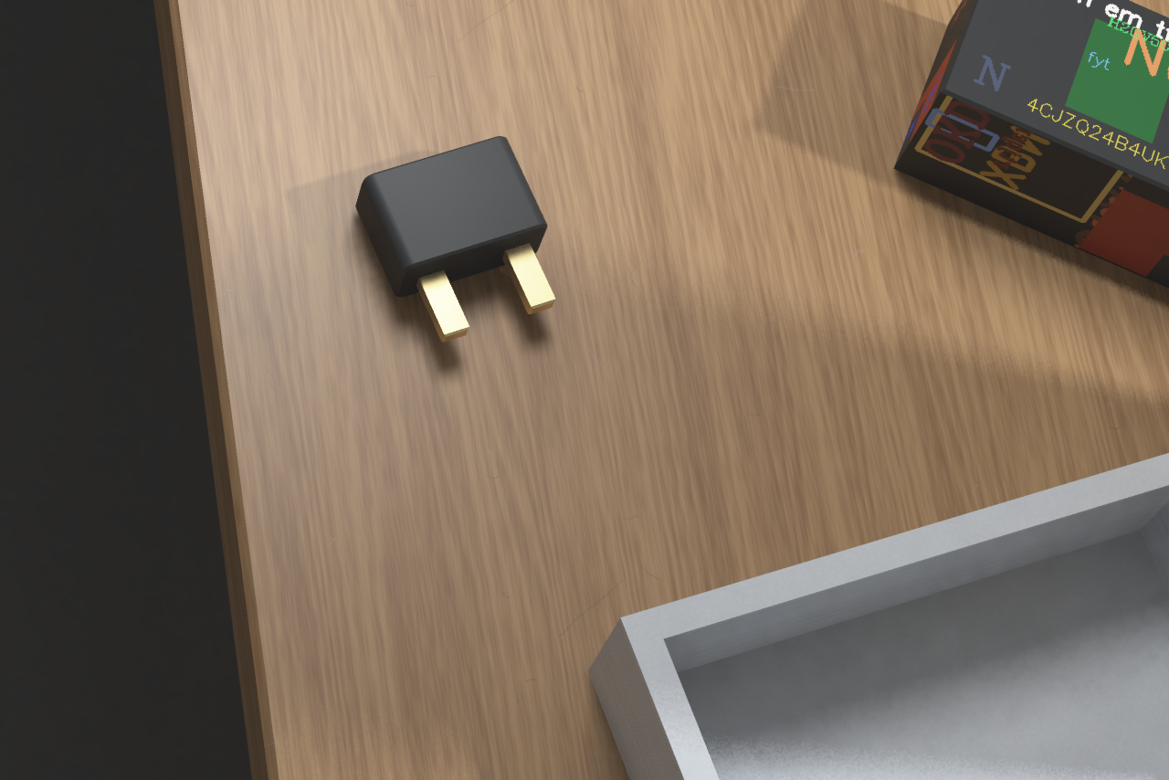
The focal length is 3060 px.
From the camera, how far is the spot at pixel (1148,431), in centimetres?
73.8 cm

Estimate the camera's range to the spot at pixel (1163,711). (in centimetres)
70.5 cm

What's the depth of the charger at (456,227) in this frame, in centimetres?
70.4 cm

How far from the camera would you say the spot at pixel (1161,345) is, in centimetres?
74.9 cm

